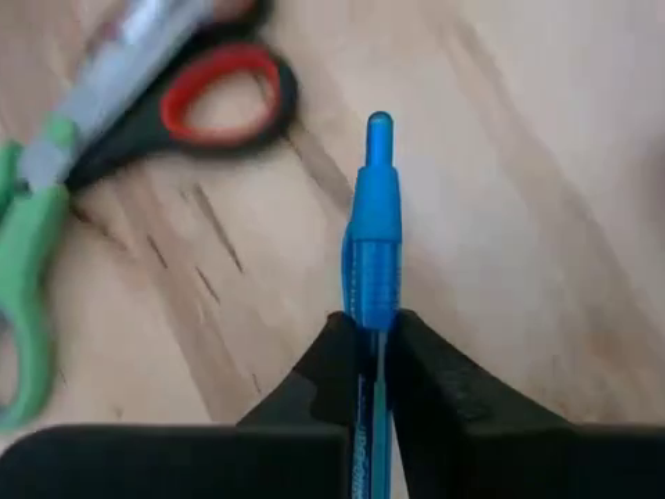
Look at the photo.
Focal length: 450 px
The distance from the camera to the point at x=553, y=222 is 0.134 m.
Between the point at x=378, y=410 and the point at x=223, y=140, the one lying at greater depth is the point at x=223, y=140.
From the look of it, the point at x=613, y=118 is 0.134 m from the camera.
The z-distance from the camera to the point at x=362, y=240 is 0.100 m.
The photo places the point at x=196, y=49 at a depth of 0.151 m.
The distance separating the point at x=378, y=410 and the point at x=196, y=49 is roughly 0.130 m.
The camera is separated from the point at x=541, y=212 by 0.135 m.
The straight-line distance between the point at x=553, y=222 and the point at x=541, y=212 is 0.005 m.
